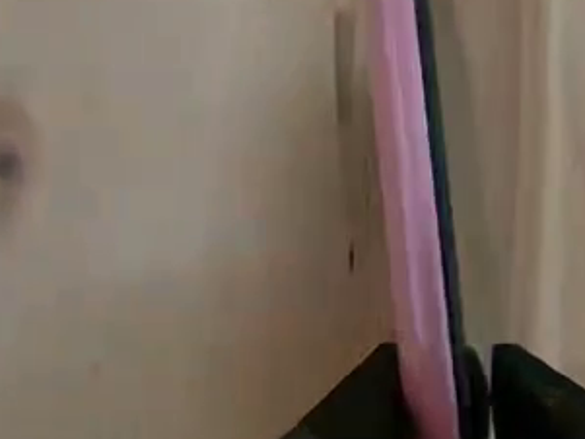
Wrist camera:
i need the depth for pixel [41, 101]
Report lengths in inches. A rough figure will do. Looks like 6 inches.
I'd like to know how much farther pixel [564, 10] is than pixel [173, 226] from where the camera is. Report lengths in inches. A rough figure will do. Around 1 inch, I think.
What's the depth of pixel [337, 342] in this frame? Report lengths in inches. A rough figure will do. 6 inches.
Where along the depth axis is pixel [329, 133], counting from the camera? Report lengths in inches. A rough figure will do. I'd estimate 6 inches.
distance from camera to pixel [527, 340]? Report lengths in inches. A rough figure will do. Roughly 6 inches.
